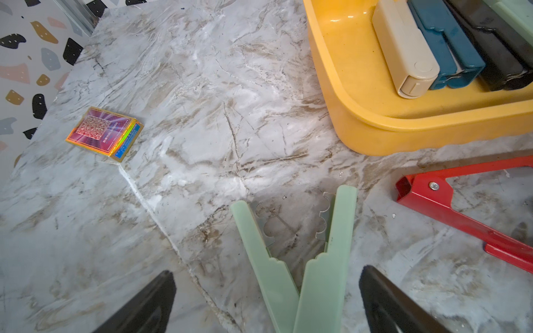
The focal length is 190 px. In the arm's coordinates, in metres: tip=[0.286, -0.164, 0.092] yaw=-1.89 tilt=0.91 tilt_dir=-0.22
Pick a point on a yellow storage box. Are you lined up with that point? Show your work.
Yellow storage box: pixel (360, 115)
Going straight down, the gripper lands at: (273, 273)
Error right in the image: about 0.071 m
Error up in the image: about 0.098 m
Image right, in the arm's axes = (cos(yaw), sin(yaw)) = (cos(-1.89), sin(-1.89)) = (-0.314, -0.949)
Image up, in the arm's axes = (-sin(yaw), cos(yaw)) = (0.949, -0.314)
Move = error right * image right + error up * image up = 0.071 * (-0.314, -0.949) + 0.098 * (0.949, -0.314) = (0.071, -0.098) m
New position = tip + move = (0.286, -0.164) + (0.071, -0.098) = (0.357, -0.262) m
Length of the move = sqrt(0.071^2 + (-0.098)^2) = 0.121 m
Lined up (within 0.02 m)? 0.121 >= 0.02, so no
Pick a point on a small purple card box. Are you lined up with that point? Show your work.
Small purple card box: pixel (103, 132)
Going straight down, the gripper lands at: (273, 273)
Error right in the image: about -0.227 m
Error up in the image: about 0.160 m
Image right, in the arm's axes = (cos(yaw), sin(yaw)) = (cos(-1.89), sin(-1.89)) = (-0.314, -0.949)
Image up, in the arm's axes = (-sin(yaw), cos(yaw)) = (0.949, -0.314)
Move = error right * image right + error up * image up = -0.227 * (-0.314, -0.949) + 0.160 * (0.949, -0.314) = (0.223, 0.165) m
New position = tip + move = (0.286, -0.164) + (0.223, 0.165) = (0.509, 0.001) m
Length of the move = sqrt(0.223^2 + 0.165^2) = 0.277 m
Lined up (within 0.02 m)? 0.277 >= 0.02, so no
